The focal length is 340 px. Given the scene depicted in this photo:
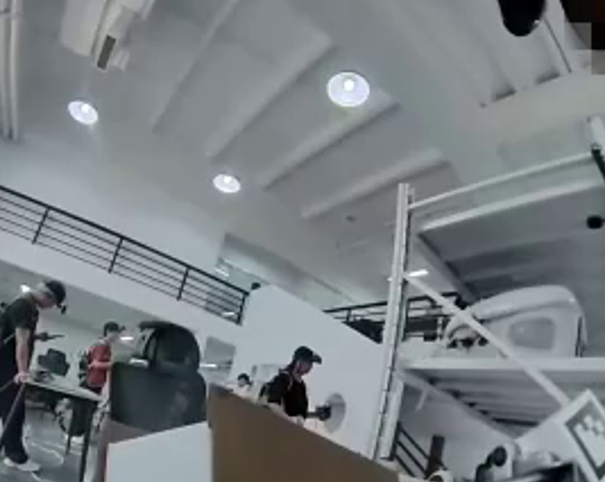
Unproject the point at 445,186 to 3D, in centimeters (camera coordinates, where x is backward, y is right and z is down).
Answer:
(-649.9, 257.7, -104.2)

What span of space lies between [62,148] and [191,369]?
665.8 centimetres

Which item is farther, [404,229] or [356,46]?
[356,46]

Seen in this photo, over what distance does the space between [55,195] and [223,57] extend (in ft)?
12.201

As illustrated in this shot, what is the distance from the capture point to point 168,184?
6.690 m

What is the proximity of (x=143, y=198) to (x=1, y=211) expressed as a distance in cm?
270.8

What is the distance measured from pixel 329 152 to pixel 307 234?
257.9cm

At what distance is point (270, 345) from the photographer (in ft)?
19.655

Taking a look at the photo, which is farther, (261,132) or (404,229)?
(261,132)

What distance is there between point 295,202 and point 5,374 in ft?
21.842

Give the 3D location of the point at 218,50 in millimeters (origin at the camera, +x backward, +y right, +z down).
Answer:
(-5011, -1095, -2881)

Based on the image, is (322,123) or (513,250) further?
(322,123)

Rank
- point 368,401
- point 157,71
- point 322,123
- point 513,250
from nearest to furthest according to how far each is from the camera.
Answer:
1. point 513,250
2. point 368,401
3. point 157,71
4. point 322,123

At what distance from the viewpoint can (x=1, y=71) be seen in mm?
3858

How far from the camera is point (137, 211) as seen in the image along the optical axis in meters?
6.323

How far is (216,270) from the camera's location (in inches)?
277.91

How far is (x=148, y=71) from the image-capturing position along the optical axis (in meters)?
5.115

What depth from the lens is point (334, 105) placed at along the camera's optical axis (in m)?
5.617

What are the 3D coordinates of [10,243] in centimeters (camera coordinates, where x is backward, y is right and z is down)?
(-455.9, -480.2, -27.8)

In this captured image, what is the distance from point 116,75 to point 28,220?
9.451ft

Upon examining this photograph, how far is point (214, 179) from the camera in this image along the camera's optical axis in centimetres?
661.2

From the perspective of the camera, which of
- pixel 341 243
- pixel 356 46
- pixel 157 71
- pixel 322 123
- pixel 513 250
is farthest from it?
pixel 341 243

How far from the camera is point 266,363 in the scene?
5774 mm
